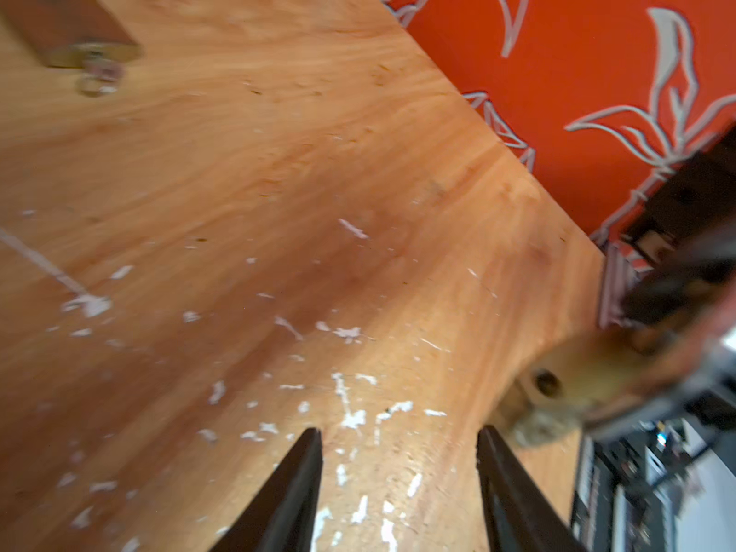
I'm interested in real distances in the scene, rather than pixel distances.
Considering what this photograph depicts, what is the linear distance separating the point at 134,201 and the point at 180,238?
34 mm

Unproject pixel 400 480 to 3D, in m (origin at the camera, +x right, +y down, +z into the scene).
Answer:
(0.023, 0.127, 0.209)

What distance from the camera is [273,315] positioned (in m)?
0.219

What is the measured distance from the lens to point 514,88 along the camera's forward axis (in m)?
0.524

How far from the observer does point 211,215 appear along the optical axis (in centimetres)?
22.9

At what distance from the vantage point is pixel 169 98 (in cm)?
25.4

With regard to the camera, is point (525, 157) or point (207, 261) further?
point (525, 157)

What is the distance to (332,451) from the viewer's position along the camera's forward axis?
199 millimetres

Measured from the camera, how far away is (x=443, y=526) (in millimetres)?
208

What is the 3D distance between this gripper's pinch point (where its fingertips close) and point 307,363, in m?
0.129

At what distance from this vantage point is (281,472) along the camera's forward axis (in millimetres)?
78

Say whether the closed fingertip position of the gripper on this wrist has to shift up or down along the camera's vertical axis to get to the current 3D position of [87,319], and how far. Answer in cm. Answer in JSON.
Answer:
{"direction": "up", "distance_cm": 2.7}

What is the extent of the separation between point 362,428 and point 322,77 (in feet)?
1.122

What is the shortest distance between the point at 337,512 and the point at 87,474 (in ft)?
0.399

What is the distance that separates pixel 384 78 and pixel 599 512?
20.23 inches

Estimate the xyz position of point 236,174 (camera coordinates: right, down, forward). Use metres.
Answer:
(-0.102, -0.075, 0.252)

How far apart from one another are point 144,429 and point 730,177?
27.1 cm

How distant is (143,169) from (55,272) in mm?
79

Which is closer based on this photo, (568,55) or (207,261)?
(207,261)

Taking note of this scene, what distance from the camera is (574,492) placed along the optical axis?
0.269 m

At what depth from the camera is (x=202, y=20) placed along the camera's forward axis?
0.997 feet

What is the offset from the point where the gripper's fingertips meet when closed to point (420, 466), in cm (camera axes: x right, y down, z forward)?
(2.9, 7.6, 12.3)

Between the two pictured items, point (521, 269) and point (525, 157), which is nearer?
point (521, 269)

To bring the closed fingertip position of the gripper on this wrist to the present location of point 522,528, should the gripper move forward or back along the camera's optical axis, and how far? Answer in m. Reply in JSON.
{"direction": "back", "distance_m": 0.034}

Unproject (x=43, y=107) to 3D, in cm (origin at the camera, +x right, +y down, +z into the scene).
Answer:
(-20.1, -9.8, 21.1)

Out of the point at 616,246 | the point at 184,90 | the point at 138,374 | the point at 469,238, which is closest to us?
the point at 138,374

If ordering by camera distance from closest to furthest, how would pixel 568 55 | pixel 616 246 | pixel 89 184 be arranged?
pixel 89 184
pixel 568 55
pixel 616 246
